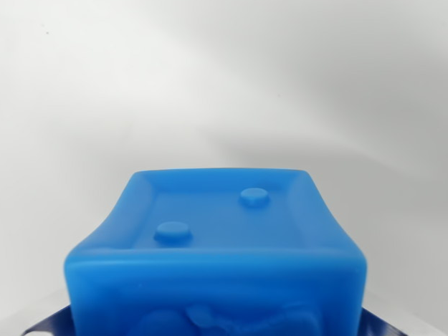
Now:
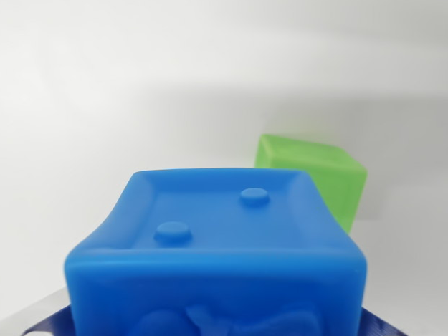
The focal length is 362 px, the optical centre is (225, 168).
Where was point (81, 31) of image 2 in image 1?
out of view
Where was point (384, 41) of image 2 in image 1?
out of view
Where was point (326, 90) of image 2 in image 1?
out of view
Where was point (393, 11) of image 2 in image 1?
out of view
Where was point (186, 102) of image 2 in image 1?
out of view
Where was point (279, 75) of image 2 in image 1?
out of view
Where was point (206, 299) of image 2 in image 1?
moved
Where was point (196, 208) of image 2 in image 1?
moved
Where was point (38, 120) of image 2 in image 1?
out of view
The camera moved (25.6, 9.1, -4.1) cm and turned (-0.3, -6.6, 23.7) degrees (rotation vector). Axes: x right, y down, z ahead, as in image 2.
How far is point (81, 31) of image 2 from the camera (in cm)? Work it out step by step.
Match in image 1: out of view, so can't triangulate
Depth by eye: about 22.4 cm
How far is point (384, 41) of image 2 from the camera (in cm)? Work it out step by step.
Match in image 1: out of view, so can't triangulate
Depth by eye: about 22.5 cm
